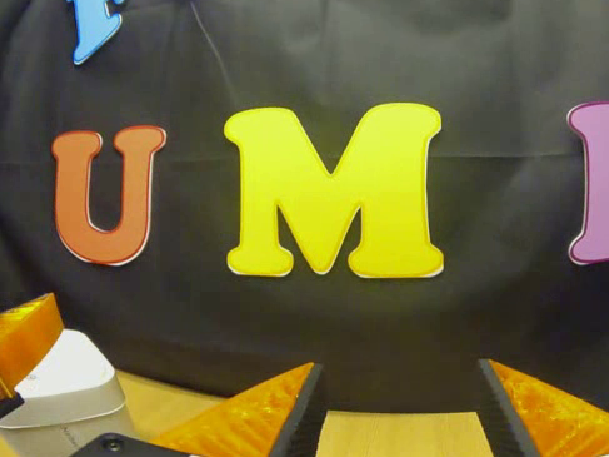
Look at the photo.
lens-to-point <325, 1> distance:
62.2 cm
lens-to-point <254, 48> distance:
65.6 cm
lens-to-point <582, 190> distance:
53.8 cm
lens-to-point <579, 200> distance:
54.1 cm
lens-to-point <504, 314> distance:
60.8 cm
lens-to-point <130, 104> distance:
72.0 cm
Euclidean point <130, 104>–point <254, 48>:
28.2 cm
